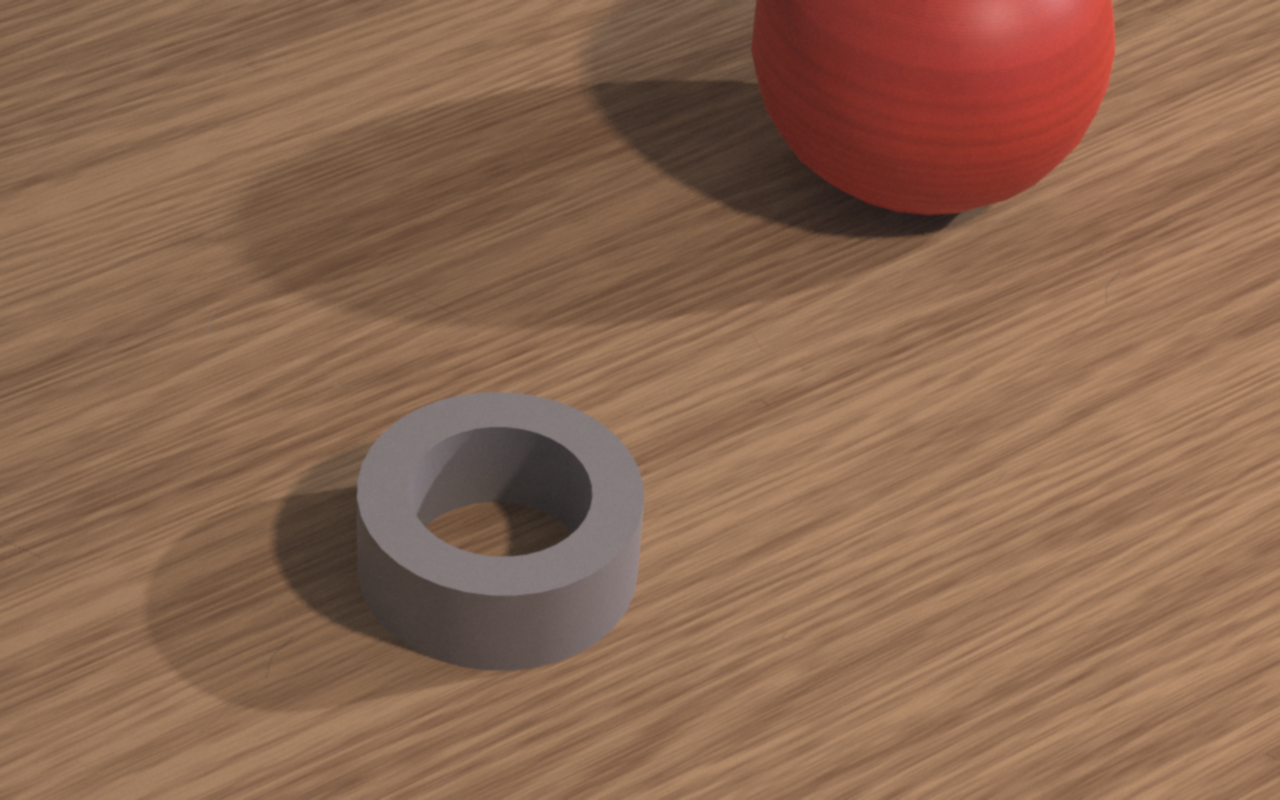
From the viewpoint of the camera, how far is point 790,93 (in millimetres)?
604

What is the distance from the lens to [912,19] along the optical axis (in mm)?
585

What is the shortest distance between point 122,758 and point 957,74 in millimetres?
203

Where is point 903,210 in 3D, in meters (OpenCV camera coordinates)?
(0.053, -0.038, 0.618)

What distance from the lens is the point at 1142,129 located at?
0.657 m

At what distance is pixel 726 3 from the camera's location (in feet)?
2.233

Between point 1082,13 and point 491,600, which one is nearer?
point 491,600

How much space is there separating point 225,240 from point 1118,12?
8.25 inches

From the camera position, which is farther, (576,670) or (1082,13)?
(1082,13)

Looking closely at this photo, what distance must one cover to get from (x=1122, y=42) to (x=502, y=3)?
136mm

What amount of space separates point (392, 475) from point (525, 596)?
36mm

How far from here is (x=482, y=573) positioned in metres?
0.525

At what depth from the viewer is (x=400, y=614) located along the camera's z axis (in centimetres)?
53.4

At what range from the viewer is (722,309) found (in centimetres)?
60.7

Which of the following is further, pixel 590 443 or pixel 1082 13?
pixel 1082 13

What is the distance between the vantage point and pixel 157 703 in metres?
0.525

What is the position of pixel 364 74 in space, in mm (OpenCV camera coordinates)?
(-58, -69, 654)

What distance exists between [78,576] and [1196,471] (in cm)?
20.7

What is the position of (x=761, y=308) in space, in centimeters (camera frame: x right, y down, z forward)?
(2.4, -1.8, 60.8)

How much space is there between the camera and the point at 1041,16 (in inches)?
23.20

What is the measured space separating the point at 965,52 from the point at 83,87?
187 millimetres
